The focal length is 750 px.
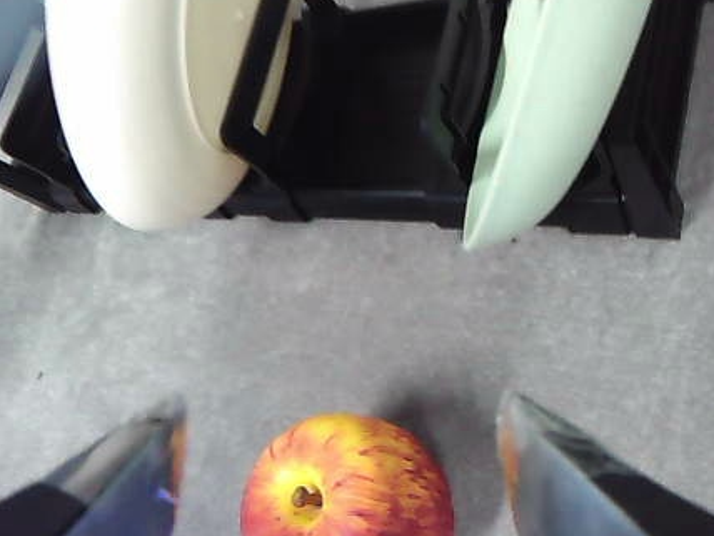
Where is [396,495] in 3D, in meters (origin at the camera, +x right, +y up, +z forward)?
(0.013, -0.076, 0.251)

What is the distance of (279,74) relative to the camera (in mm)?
392

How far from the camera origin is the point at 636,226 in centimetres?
28.4

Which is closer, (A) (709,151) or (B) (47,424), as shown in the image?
(A) (709,151)

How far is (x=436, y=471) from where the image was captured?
0.277m

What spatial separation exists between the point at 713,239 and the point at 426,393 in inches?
4.96

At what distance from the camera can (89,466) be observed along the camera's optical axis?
0.100 meters

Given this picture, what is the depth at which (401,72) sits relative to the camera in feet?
1.257

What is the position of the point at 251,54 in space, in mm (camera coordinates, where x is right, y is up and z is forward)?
(-47, 95, 336)

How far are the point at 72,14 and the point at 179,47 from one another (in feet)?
0.141

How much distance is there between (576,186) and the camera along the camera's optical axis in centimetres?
28.3

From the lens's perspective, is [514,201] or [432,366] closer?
[514,201]

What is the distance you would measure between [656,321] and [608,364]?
24 mm

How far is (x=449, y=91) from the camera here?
0.940ft

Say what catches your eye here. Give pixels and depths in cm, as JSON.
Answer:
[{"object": "apple", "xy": [342, 513], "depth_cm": 24.7}]

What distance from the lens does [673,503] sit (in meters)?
0.094

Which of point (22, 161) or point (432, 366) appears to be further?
point (22, 161)

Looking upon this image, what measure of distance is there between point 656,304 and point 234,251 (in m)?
0.216
